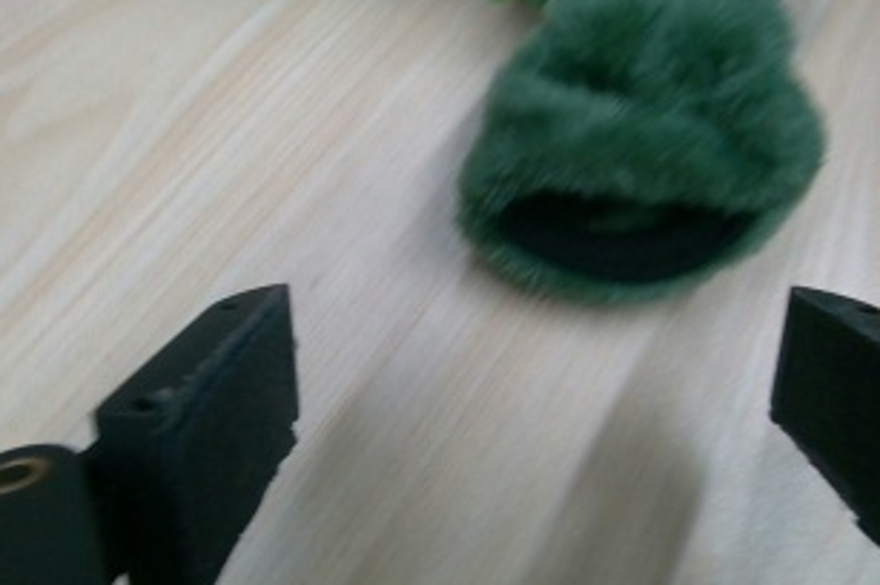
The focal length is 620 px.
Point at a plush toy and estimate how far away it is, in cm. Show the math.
Location: (643, 159)
Edge pixels: (485, 119), (818, 119)
Apparent span = 818 - 485 = 333 px
True span ≈ 6.0 cm
Distance from the camera = focal length × true span / apparent span = 620 × 6.0 / 333 = 11.2 cm
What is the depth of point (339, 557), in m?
0.108
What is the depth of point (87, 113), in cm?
14.2
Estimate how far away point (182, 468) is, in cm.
6.1
